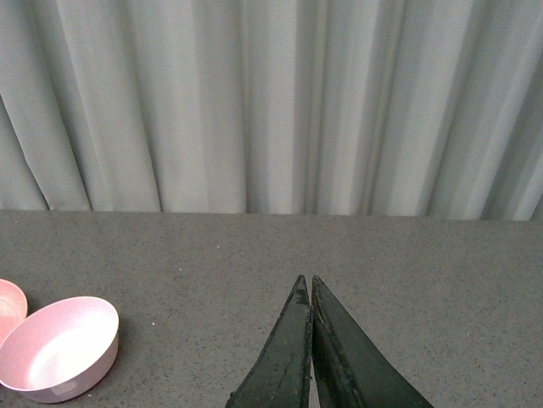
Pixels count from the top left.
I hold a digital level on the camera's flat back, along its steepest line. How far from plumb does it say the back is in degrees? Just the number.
30
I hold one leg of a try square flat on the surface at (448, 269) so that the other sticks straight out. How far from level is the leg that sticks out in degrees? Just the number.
90
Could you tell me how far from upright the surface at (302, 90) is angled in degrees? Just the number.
0
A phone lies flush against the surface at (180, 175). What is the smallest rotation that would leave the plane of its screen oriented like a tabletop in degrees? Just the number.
87
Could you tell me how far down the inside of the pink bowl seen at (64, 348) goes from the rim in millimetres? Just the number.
43
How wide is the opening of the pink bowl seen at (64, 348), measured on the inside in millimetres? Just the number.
111
